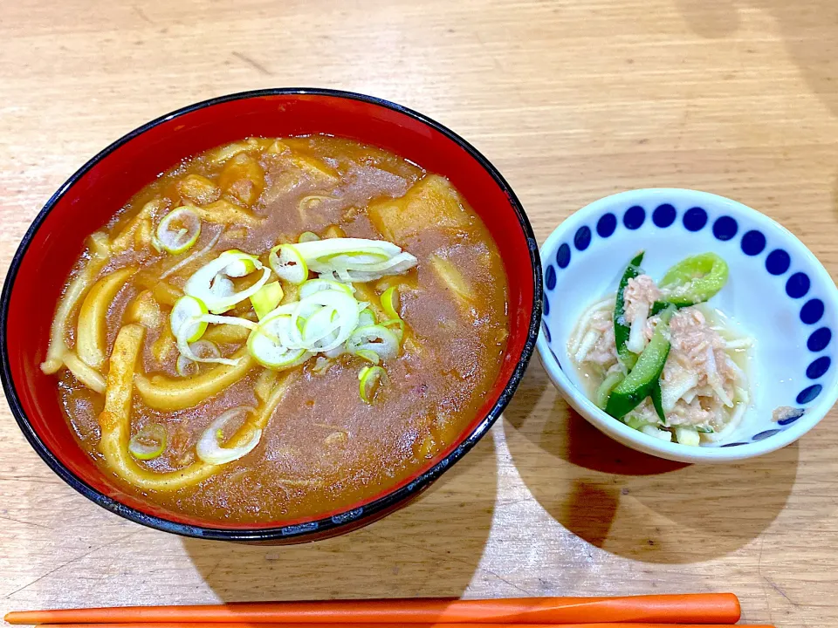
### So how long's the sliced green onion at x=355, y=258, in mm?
I'd say 39 mm.

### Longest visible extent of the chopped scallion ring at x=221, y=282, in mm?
About 25 mm.

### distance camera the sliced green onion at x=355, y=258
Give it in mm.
I'd estimate 270 mm.

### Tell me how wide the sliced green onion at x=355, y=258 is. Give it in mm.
Probably around 14 mm.

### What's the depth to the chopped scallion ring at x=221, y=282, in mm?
It's about 272 mm away.

